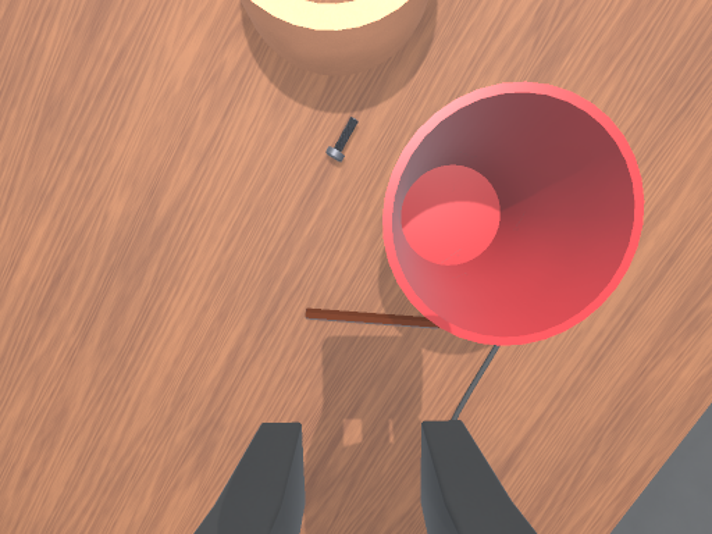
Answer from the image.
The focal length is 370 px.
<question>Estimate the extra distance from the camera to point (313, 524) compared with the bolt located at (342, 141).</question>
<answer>It's 0.042 m farther away.</answer>
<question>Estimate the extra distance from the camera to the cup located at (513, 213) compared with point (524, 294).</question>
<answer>It's 0.034 m farther away.</answer>
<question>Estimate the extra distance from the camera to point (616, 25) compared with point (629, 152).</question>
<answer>It's 0.069 m farther away.</answer>
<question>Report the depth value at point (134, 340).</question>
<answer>0.207 m or so.</answer>
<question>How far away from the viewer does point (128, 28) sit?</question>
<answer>Roughly 0.182 m from the viewpoint.</answer>
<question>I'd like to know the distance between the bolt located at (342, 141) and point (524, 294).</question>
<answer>About 0.111 m.</answer>
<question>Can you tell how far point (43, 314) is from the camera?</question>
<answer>0.205 m, roughly.</answer>
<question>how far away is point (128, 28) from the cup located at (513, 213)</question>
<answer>Around 0.211 m.</answer>
